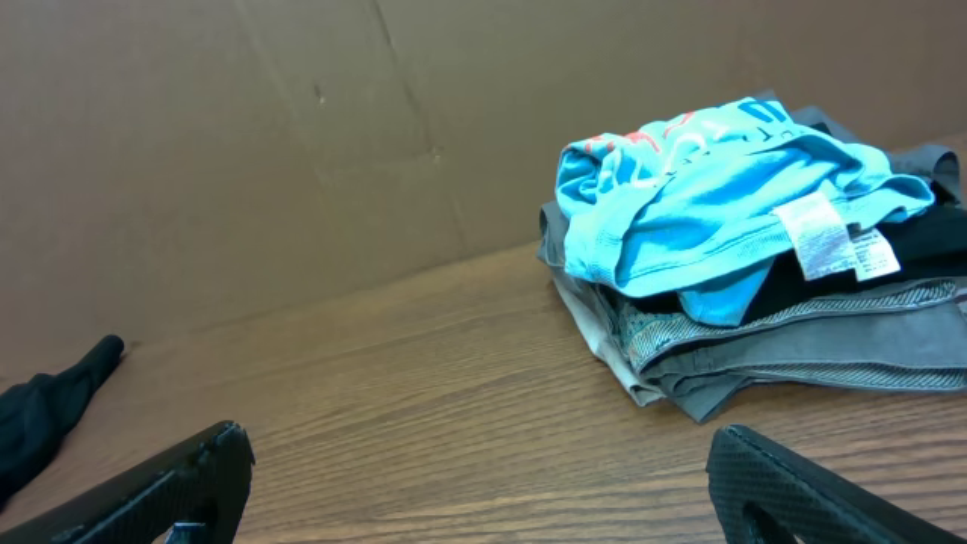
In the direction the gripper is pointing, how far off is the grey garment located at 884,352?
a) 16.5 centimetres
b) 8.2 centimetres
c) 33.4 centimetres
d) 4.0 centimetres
a
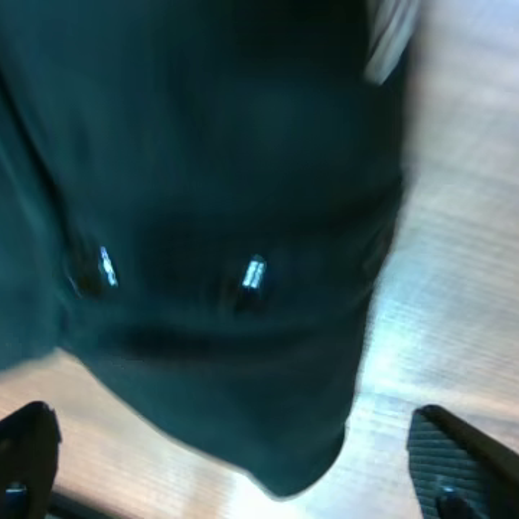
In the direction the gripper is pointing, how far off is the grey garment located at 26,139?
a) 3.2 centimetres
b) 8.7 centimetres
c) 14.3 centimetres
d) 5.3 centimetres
b
